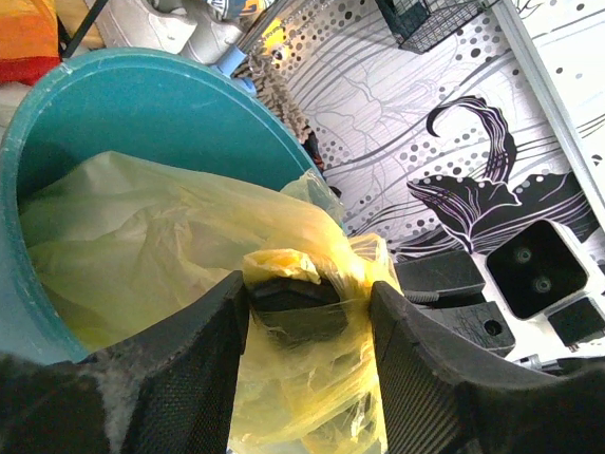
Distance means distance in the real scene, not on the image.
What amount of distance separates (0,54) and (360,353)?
1.579ft

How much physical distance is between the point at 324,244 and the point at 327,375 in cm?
4.7

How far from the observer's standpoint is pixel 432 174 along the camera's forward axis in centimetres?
82.6

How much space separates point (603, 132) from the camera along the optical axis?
65.0 centimetres

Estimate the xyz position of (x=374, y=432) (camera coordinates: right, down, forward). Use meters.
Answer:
(0.028, 0.079, 0.154)

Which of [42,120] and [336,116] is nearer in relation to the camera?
[42,120]

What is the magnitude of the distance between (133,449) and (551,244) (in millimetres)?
204

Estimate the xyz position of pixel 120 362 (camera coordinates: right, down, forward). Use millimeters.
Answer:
(-32, 24, 71)

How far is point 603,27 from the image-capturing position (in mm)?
622

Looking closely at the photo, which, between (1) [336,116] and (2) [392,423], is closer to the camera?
(2) [392,423]

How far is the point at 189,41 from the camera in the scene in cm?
61.8

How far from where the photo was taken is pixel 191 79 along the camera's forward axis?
0.961ft

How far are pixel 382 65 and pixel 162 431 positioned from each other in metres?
0.863

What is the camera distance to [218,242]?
0.580ft

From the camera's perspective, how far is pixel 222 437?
0.109 meters

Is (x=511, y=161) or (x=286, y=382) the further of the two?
(x=511, y=161)

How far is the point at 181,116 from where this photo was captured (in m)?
0.320

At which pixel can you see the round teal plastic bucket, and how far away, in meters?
(134,98), 0.283 meters
